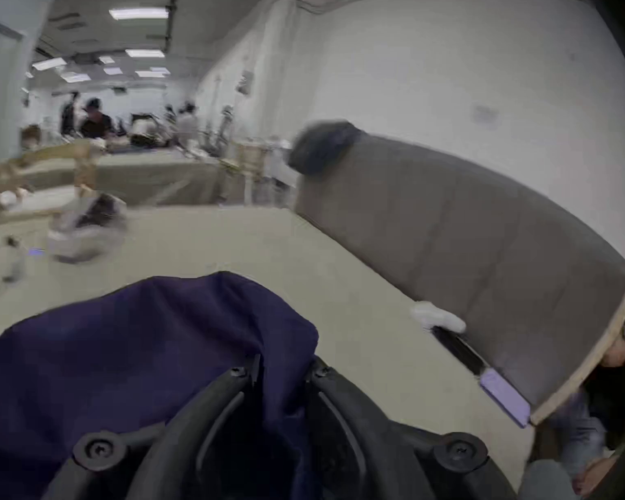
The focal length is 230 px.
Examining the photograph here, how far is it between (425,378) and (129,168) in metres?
1.964

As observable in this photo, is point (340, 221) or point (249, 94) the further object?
point (249, 94)

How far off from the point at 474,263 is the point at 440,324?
0.490 feet

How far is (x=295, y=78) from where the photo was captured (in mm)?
2881

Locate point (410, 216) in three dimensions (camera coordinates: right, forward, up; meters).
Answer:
(0.239, 0.530, 0.081)

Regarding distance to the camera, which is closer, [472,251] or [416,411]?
[416,411]

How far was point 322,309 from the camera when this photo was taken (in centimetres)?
41.0

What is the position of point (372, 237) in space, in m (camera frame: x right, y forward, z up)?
(0.164, 0.624, 0.034)

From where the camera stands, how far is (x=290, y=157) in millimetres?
766

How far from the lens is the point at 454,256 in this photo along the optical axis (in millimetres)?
451

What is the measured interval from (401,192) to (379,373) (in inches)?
16.42

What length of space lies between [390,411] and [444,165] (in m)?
0.488

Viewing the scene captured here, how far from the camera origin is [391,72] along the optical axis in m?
1.769

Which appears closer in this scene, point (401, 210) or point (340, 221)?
point (401, 210)

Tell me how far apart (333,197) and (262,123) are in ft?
10.408

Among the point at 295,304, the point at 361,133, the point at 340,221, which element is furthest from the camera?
the point at 340,221

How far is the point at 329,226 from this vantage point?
2.470 ft

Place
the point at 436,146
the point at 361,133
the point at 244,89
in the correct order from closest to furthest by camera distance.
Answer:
the point at 361,133, the point at 436,146, the point at 244,89

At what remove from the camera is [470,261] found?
423 millimetres

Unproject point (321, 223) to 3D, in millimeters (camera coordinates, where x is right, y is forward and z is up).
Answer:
(31, 776, 88)

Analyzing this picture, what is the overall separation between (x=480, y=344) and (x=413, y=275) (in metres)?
0.231

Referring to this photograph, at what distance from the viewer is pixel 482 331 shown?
1.302 ft

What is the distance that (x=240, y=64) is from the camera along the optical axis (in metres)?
2.848
